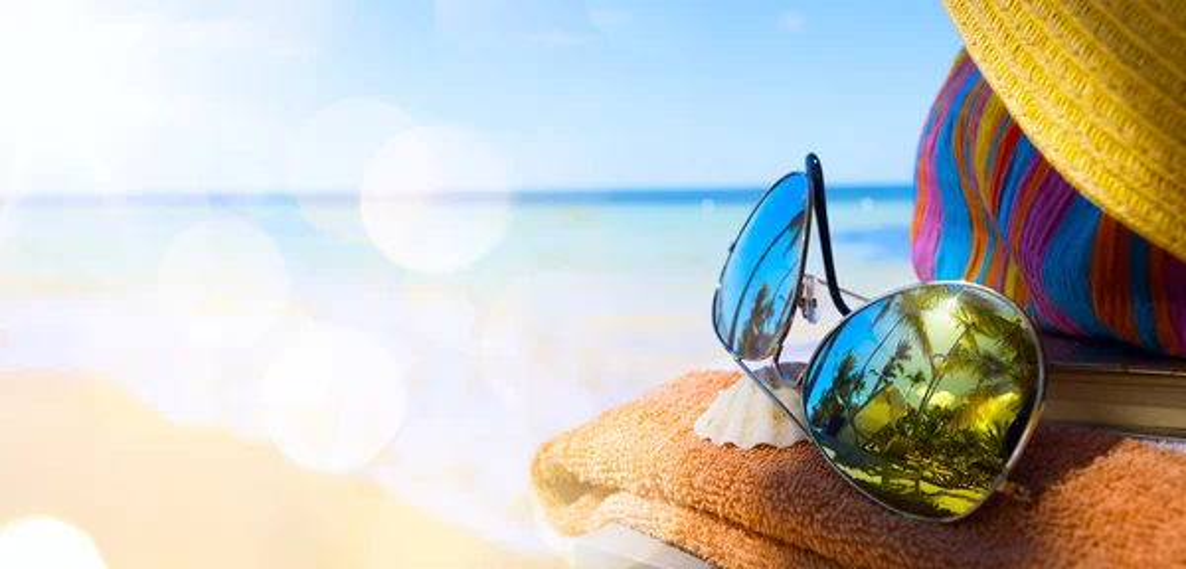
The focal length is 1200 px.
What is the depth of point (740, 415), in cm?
32.9
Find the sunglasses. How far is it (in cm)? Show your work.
Location: (886, 364)
Endpoints: (736, 242), (1024, 490)
Apparent span = √((1024 - 736)² + (490 - 242)²) = 380 px
Real span ≈ 9.2 cm
Depth = focal length × real span / apparent span = 1200 × 9.2 / 380 = 29.1 cm
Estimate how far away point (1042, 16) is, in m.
0.304
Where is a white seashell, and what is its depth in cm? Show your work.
Location: (754, 413)
Endpoints: (696, 431), (801, 398)
Apparent span = √((801 - 696)² + (431 - 398)²) = 110 px
Real span ≈ 3.0 cm
Depth = focal length × real span / apparent span = 1200 × 3.0 / 110 = 32.7 cm
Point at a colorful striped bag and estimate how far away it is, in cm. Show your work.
Location: (1034, 230)
Endpoints: (924, 135), (1185, 352)
Apparent span = √((1185 - 924)² + (352 - 135)²) = 339 px
Real span ≈ 10.5 cm
Depth = focal length × real span / apparent span = 1200 × 10.5 / 339 = 37.2 cm
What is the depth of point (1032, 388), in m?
0.270
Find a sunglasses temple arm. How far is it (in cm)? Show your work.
Location: (825, 232)
Endpoints: (811, 155), (841, 313)
Apparent span = √((841 - 811)² + (313 - 155)²) = 161 px
Real span ≈ 4.6 cm
Depth = focal length × real span / apparent span = 1200 × 4.6 / 161 = 34.3 cm
